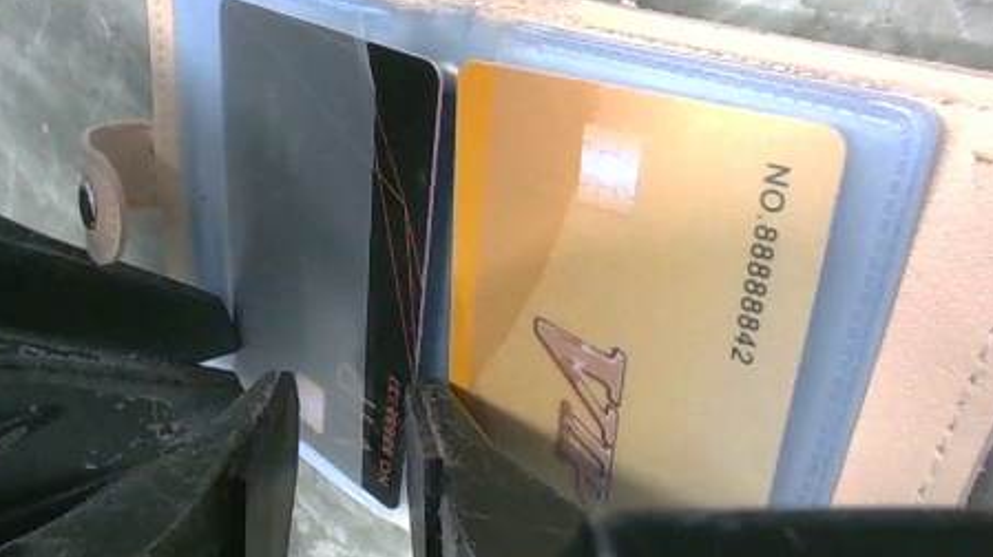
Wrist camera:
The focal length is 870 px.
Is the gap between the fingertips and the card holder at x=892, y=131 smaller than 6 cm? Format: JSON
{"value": false}
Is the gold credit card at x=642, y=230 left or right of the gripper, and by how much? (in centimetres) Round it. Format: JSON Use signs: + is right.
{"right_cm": 4}
